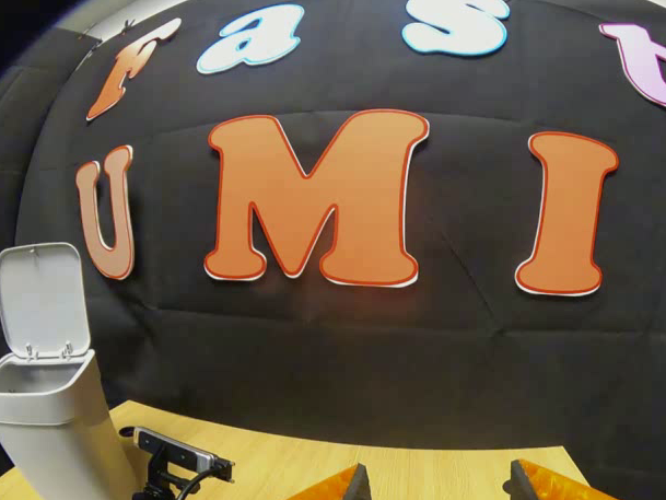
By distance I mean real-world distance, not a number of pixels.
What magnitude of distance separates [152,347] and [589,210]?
81.3 cm

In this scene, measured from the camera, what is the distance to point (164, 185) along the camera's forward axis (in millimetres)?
578

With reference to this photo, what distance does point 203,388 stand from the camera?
59.7 centimetres

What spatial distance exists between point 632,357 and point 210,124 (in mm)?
851

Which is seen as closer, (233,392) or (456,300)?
(456,300)

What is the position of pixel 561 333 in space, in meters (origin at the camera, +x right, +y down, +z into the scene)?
(0.334, 0.131, 0.421)

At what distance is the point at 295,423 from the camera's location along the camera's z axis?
558mm

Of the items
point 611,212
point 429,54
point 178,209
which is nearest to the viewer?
point 611,212

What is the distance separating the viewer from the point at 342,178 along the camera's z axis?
1.576ft

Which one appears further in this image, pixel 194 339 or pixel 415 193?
pixel 194 339

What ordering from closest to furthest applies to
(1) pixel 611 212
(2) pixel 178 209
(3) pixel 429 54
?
(1) pixel 611 212, (3) pixel 429 54, (2) pixel 178 209

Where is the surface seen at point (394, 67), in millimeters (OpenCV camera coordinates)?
(72, -335, 485)

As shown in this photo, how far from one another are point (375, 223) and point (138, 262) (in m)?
0.456

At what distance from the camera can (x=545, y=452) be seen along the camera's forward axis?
1.398 feet

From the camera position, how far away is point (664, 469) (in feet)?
1.099

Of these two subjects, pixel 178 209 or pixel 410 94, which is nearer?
pixel 410 94

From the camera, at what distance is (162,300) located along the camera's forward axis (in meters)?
0.588

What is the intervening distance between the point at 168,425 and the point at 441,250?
26.56 inches

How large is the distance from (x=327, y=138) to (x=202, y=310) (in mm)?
364

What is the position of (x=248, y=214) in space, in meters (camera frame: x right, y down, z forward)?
(-0.129, -0.063, 0.520)

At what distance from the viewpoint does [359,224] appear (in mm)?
476

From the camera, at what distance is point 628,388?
1.277 feet

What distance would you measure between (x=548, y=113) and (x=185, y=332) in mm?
722
